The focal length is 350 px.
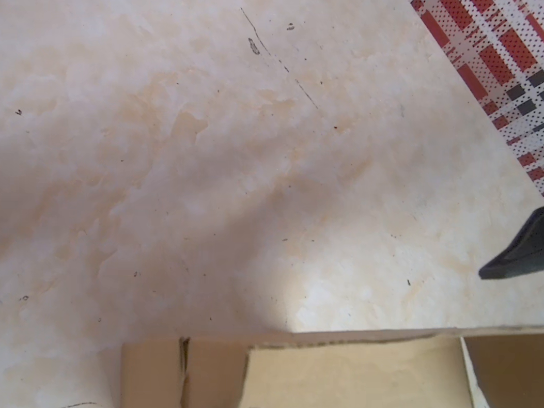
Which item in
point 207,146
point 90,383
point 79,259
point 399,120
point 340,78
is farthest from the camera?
point 399,120

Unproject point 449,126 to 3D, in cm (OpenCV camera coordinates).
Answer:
(26.2, -10.6, 58.1)

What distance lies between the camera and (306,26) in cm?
49.0

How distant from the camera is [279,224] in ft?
1.155

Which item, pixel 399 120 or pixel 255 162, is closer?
pixel 255 162

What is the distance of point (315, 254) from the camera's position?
36.2 centimetres

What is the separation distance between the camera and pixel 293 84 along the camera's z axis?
43.7 centimetres

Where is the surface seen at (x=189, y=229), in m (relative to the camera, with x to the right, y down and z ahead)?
(-0.073, 0.022, 0.299)

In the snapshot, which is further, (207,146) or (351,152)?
(351,152)

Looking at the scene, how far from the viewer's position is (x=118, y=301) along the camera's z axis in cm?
24.7

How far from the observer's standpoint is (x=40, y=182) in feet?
0.817

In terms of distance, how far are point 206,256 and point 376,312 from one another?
0.634ft

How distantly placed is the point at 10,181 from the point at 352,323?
12.75 inches

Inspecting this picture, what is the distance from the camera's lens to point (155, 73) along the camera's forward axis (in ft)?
1.118

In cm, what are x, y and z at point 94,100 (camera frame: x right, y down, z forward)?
(-15.7, -8.5, 29.6)

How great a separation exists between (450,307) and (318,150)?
233 millimetres

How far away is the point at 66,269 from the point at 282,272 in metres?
0.187

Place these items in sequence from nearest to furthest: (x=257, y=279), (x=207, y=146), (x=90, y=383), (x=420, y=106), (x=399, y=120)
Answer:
(x=90, y=383), (x=257, y=279), (x=207, y=146), (x=399, y=120), (x=420, y=106)

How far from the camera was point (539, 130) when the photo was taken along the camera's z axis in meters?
0.684

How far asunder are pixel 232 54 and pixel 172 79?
8.8 centimetres

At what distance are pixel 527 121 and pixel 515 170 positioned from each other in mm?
108

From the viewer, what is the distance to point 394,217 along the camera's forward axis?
0.444m

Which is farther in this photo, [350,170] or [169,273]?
[350,170]
